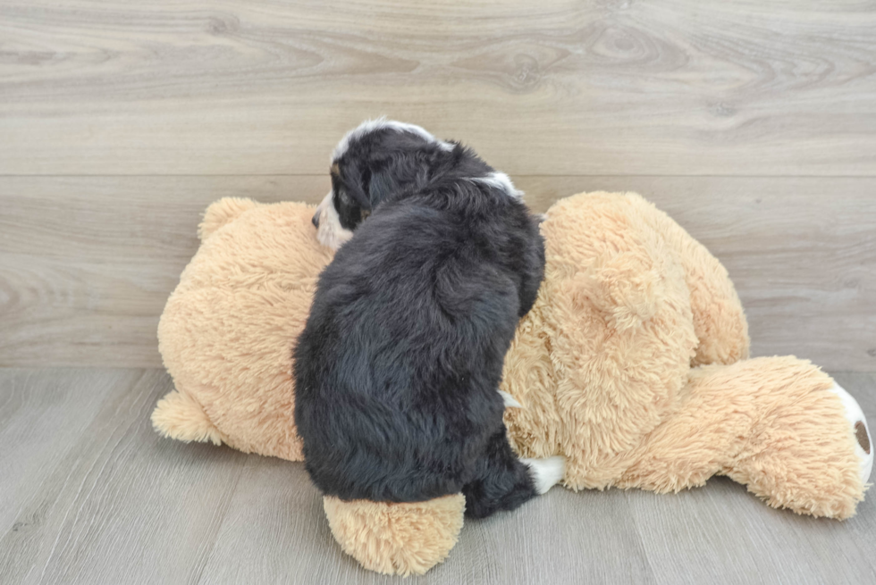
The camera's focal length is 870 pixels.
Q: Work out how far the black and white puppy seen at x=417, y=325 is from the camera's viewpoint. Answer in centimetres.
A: 68.8 cm
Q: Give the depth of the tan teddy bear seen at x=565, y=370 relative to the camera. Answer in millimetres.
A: 814 mm
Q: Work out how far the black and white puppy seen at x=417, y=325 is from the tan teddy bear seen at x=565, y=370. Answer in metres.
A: 0.190 m
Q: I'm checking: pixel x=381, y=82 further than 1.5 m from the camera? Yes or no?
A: no
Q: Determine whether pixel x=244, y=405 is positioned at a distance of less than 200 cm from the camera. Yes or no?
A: yes
